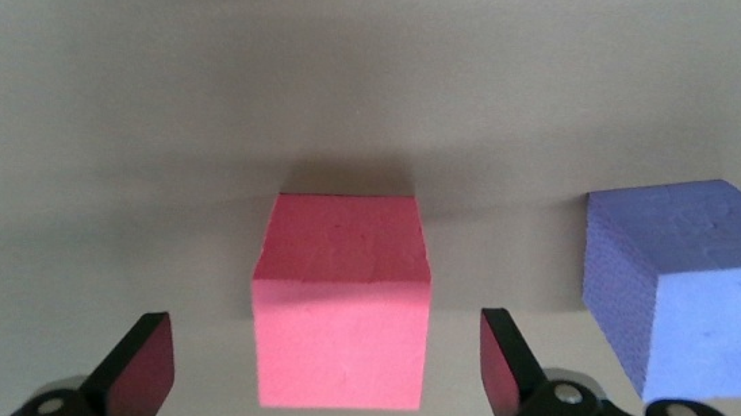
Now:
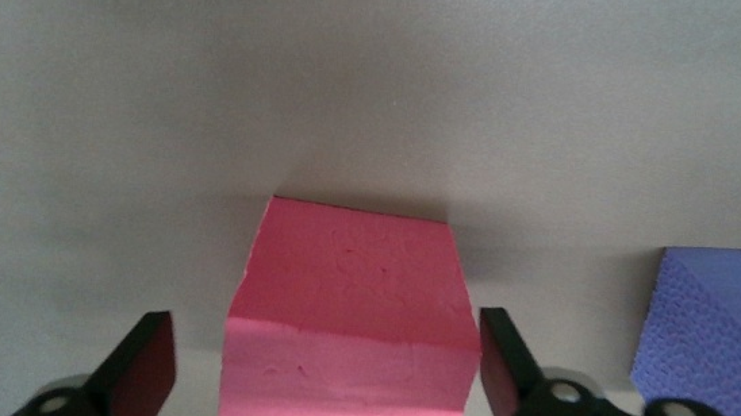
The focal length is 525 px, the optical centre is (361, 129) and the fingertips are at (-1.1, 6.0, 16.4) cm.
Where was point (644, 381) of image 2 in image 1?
[589, 299]
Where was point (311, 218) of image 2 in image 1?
[309, 205]
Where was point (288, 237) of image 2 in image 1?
[292, 221]
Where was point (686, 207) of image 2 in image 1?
[598, 159]
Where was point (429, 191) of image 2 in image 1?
[397, 161]
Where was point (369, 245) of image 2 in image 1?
[352, 219]
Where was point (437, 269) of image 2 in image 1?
[403, 231]
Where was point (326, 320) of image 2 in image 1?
[321, 273]
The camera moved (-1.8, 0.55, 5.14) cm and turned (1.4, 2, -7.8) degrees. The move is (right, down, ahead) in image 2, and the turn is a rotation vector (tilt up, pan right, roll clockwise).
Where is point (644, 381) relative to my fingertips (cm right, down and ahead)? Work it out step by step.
Match in image 1: (589, 299)
Lens distortion: small
With the camera's turn undone = (589, 299) rotated by (-1.4, -2, 7.8) degrees = (544, 339)
Shift in x = 544 - 644 = -100 px
Pixels from centre = 544 - 361 = 183 px
Depth = (focal length × move right - pixels from centre × move ahead) / shift = (525 × (-1.8) - 183 × 5.14) / (-100) = (-945 - 940.62) / (-100) = -1885.62 / (-100) = 18.9 cm
Right of the camera ≈ 10.3 cm
Down from the camera ≈ 9.2 cm
From the fingertips = (right, down, depth) - fingertips = (10.3, 9.2, 18.9) - (-1.1, 6.0, 16.4) = (11.4, 3.2, 2.5) cm
Between the fingers? no
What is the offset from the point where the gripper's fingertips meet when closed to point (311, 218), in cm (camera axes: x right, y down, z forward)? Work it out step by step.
Match in image 1: (309, 205)
Lens distortion: small
With the camera's turn undone = (309, 205) rotated by (-1.4, -2, 7.8) degrees = (279, 209)
Shift in x = 279 - 311 = -32 px
Pixels from centre = 279 - 361 = -82 px
Depth = (focal length × move right - pixels from centre × move ahead) / shift = (525 × (-1.8) - (-82) × 5.14) / (-32) = (-945 - (-421.48)) / (-32) = -523.52 / (-32) = 16.4 cm
Right of the camera = (x - centre x) × depth / focal length = (311 - 361) × 16.4 / 525 = -1.6 cm
Down from the camera = (y - centre y) × depth / focal length = (218 - 129) × 16.4 / 525 = 2.8 cm
From the fingertips = (right, down, depth) - fingertips = (-1.6, 2.8, 16.4) - (-1.1, 6.0, 16.4) = (-0.5, -3.2, 0.0) cm
Between the fingers? no
